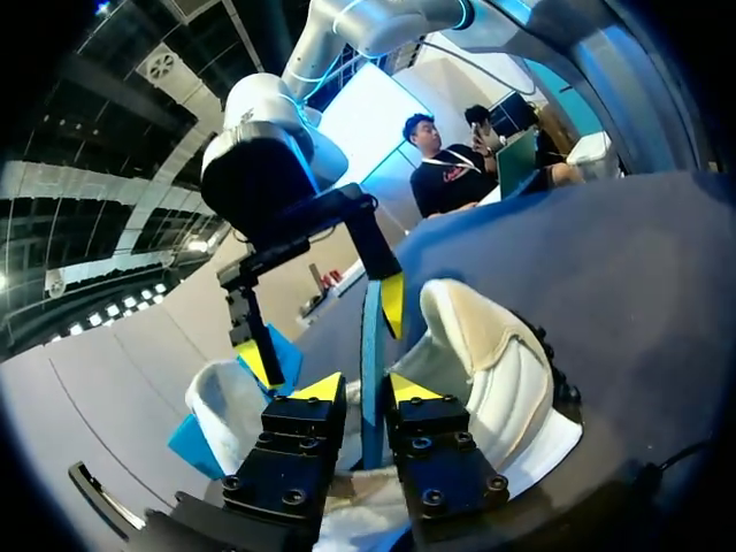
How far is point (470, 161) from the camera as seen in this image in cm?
120.6

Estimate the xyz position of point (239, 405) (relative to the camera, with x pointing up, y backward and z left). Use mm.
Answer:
(-68, -109, 70)

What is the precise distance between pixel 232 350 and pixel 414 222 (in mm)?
2152

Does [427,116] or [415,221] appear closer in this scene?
[427,116]

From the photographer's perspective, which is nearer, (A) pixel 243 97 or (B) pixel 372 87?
(A) pixel 243 97

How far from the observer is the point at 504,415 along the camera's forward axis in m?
0.072

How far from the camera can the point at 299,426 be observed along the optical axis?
7.2 cm

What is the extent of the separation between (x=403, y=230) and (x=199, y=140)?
5494mm

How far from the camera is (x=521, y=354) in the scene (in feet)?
0.260

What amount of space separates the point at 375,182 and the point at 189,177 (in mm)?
5601

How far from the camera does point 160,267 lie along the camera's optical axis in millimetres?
5512

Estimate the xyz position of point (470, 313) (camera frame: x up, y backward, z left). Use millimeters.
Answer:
(-12, -85, -40)

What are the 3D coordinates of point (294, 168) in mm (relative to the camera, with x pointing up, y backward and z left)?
(72, -138, 45)

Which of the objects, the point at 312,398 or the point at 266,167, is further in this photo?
the point at 266,167

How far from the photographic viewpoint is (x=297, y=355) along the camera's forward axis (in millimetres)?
660

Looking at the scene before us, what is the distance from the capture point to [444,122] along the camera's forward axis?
1.900 m

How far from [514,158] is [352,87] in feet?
4.347

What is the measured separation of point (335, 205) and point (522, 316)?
0.640ft

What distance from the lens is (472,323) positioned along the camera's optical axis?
0.274 feet

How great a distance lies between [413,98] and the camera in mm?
1329

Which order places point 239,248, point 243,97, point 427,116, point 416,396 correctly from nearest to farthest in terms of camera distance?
1. point 416,396
2. point 243,97
3. point 427,116
4. point 239,248

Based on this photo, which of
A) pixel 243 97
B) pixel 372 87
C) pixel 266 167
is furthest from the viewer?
pixel 372 87

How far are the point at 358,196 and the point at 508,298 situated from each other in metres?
0.194
